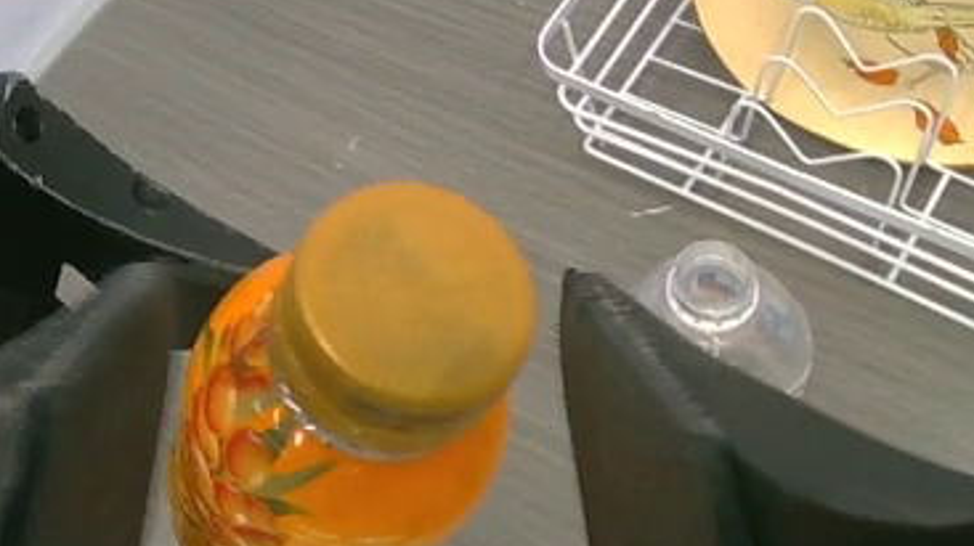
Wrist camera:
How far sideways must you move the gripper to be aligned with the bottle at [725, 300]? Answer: 4.7 inches right
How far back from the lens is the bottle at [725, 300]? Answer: 13.9 inches
